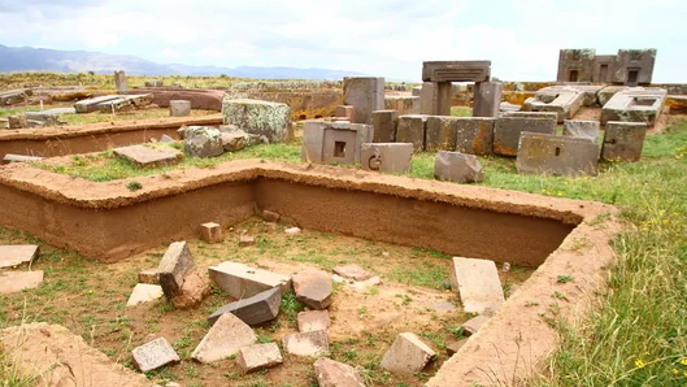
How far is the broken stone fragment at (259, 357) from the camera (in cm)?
390.0
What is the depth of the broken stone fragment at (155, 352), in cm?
392.5
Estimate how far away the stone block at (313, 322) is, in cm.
449.6
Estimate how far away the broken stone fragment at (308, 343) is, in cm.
416.4
